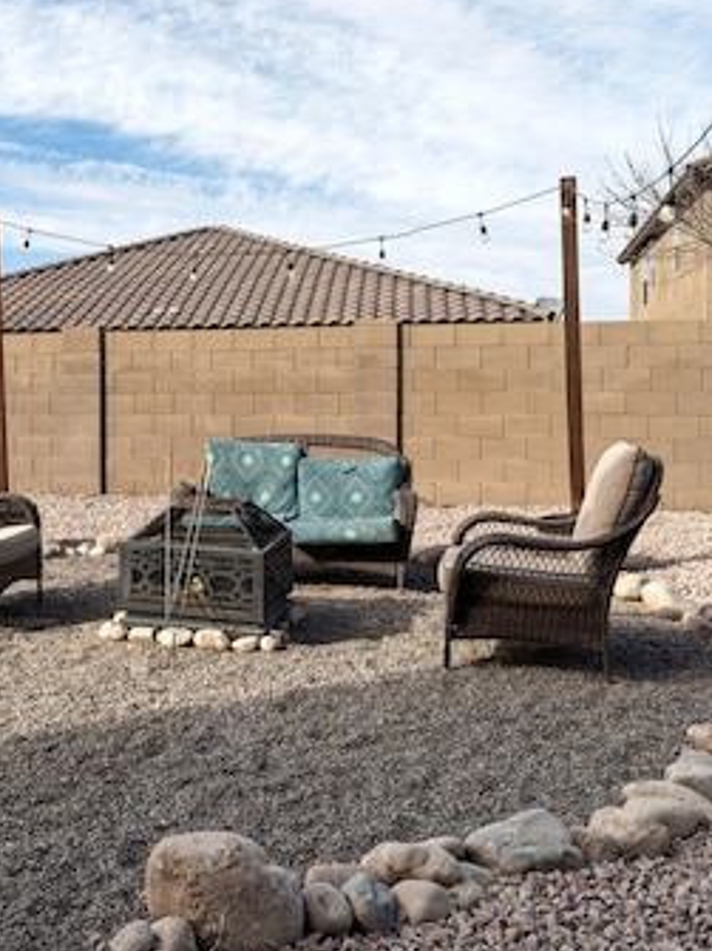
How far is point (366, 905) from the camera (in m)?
2.352
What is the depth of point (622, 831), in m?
2.656
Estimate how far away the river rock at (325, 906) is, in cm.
232.4
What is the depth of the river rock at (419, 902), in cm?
238.5
